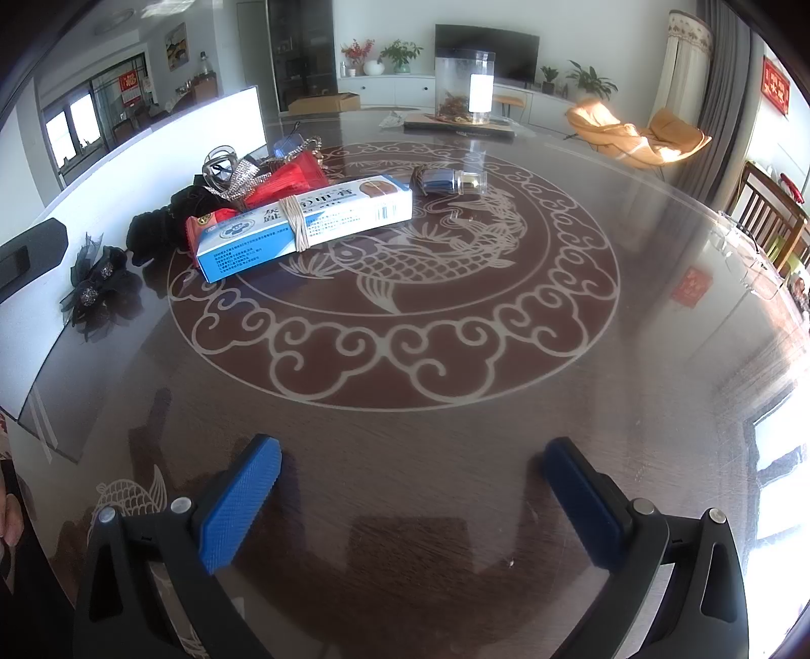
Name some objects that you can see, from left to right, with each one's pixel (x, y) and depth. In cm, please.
1. blue and white box: [254, 237], 15.9 cm
2. red packet: [303, 174], 20.6 cm
3. cardboard box: [341, 102], 204.8 cm
4. white cabinet: [372, 90], 213.5 cm
5. white cabinet: [409, 91], 205.2 cm
6. small glass bottle: [424, 181], 20.9 cm
7. wooden chair: [507, 102], 174.6 cm

